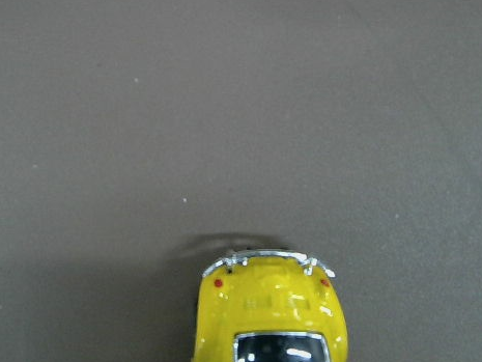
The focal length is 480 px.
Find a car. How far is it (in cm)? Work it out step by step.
Pixel: (272, 325)
Endpoints: (196, 320), (344, 320)
Size in pixels = 344 − 196 = 148 px
Real size ≈ 4.6 cm
Depth = focal length × real size / size in pixels = 480 × 4.6 / 148 = 14.9 cm
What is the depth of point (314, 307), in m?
0.14
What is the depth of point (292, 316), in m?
0.14
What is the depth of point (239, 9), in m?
0.17
